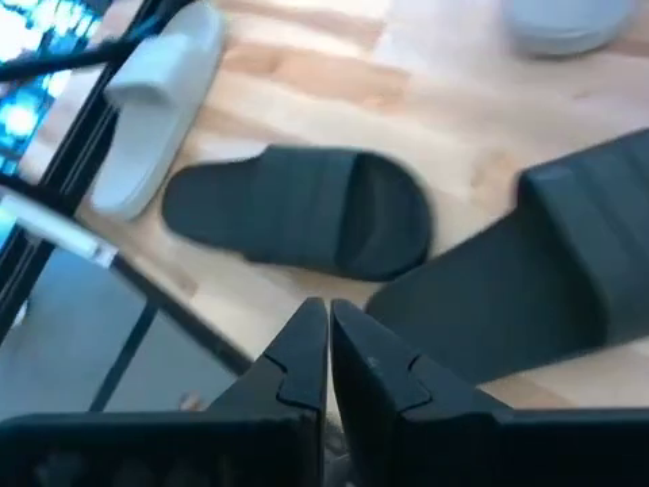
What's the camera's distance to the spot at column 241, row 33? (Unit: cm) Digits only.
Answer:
48.5
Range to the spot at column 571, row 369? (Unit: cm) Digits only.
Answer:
26.9
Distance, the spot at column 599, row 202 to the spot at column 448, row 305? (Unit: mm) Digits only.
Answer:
102
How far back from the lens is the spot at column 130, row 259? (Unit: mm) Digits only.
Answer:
458
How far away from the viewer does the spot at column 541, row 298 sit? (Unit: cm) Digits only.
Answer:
26.5
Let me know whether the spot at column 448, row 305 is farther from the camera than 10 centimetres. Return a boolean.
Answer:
True
